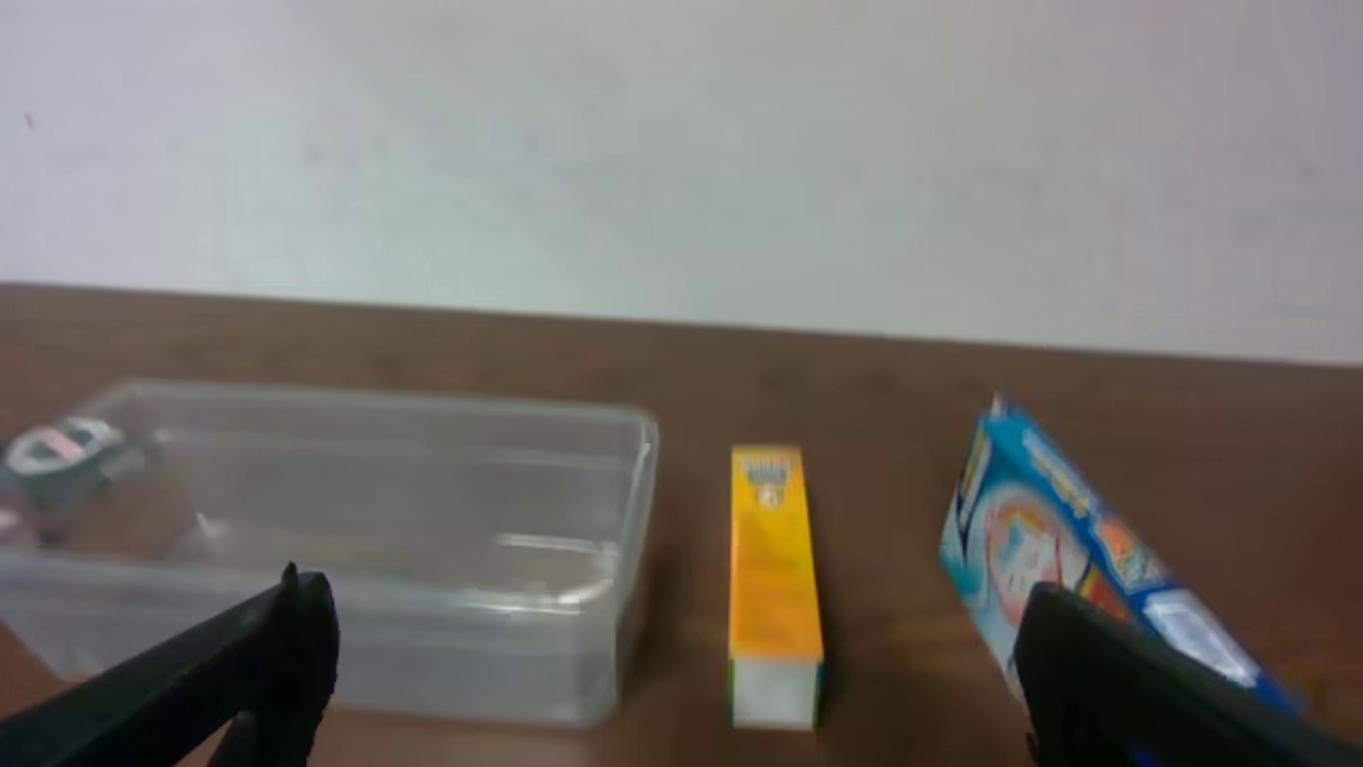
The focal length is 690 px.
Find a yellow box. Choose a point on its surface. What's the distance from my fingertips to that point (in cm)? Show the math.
Where the fingertips would meet: at (673, 634), depth: about 9.5 cm
Yellow box: at (776, 576), depth: about 32.9 cm
Forward = object depth - fingertip depth = 32.9 - 9.5 = 23.4 cm
Right of the fingertips: about 4.8 cm
Down from the fingertips: about 5.8 cm
Total distance = sqrt(forward^2 + right^2 + down^2) = sqrt(23.4^2 + 4.8^2 + 5.8^2) = 24.6 cm
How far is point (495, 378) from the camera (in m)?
0.568
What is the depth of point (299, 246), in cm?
66.4
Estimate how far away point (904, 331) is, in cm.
62.0
